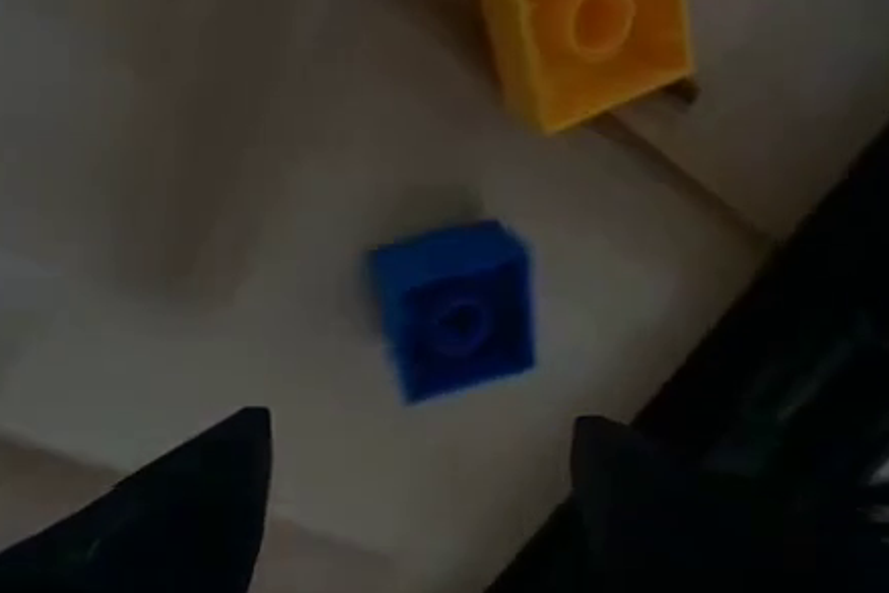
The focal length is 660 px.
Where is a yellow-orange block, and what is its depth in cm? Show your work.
Location: (585, 9)
Edges: (492, 43), (688, 24)
Span in the image = sqrt((688 - 492)^2 + (43 - 24)^2) = 197 px
True span: about 3.6 cm
Distance from the camera = focal length * true span / span in the image = 660 * 3.6 / 197 = 12.1 cm
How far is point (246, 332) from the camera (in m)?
0.160
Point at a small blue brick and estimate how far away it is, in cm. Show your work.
Location: (453, 283)
Edges: (438, 232), (481, 380)
Span in the image = sqrt((481 - 438)^2 + (380 - 232)^2) = 154 px
True span: about 3.6 cm
Distance from the camera = focal length * true span / span in the image = 660 * 3.6 / 154 = 15.4 cm
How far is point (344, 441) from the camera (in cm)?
18.2
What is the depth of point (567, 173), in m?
0.157
